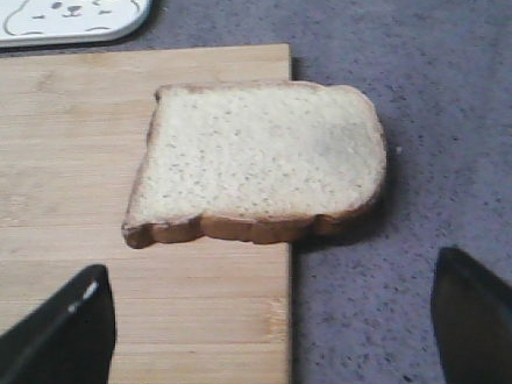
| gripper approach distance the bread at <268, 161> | 192 mm |
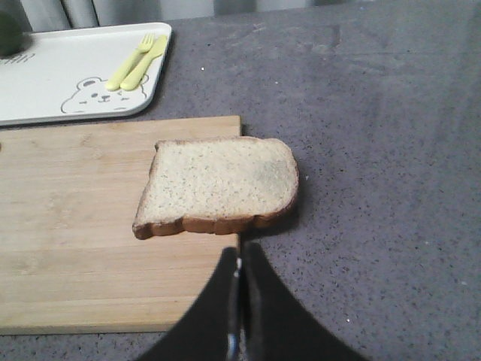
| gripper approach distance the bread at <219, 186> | 199 mm |
